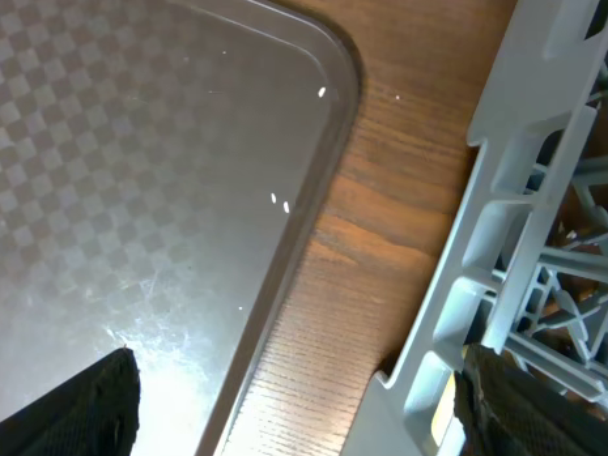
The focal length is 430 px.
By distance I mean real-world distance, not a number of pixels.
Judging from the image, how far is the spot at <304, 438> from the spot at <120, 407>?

About 21.7 centimetres.

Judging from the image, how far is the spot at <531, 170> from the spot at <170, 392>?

About 24.5 centimetres.

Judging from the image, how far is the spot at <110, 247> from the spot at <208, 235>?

About 6.3 centimetres.

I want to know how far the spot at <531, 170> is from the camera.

About 20.6 centimetres.

